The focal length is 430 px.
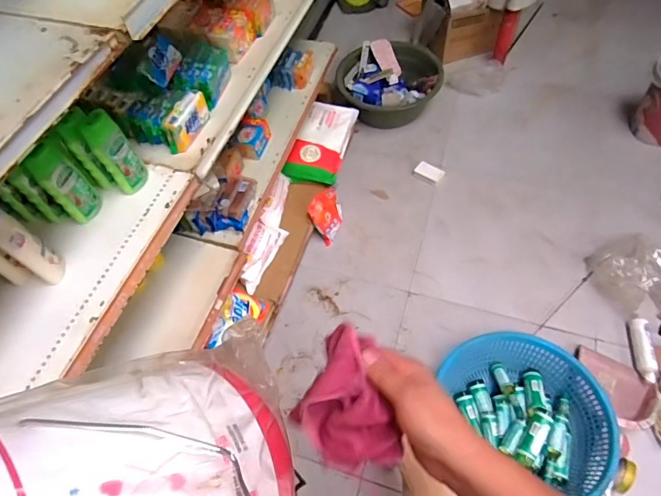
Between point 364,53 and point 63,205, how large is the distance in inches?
55.54

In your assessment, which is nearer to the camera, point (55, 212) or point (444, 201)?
point (55, 212)

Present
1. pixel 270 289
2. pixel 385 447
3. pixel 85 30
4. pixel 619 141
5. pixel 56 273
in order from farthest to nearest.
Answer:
pixel 619 141 → pixel 270 289 → pixel 56 273 → pixel 85 30 → pixel 385 447

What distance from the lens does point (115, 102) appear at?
0.893 m

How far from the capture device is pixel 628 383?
4.060ft

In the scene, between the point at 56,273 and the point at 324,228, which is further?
the point at 324,228

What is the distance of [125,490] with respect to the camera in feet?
0.686

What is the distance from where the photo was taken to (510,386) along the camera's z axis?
3.940 ft

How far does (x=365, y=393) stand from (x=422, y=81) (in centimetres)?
160.0

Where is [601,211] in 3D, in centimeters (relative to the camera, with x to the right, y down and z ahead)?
(94.2, -12.7, 150.0)

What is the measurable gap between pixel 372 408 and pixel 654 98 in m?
1.612

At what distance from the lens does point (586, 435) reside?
1130mm

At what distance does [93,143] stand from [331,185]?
91.2 cm

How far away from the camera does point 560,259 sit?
1509mm

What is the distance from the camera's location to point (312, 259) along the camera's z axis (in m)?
1.545

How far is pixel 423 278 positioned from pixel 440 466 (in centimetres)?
113.4

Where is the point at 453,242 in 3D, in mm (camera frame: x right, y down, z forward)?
(424, -19, 1487)

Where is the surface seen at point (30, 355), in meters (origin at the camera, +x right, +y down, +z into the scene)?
(-0.470, 0.169, 0.678)

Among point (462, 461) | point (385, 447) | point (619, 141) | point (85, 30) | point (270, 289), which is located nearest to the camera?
point (462, 461)

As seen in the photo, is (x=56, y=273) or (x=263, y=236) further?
(x=263, y=236)

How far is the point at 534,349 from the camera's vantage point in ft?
4.031

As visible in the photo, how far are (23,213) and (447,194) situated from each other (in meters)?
1.294

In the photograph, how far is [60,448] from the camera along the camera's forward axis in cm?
20.9
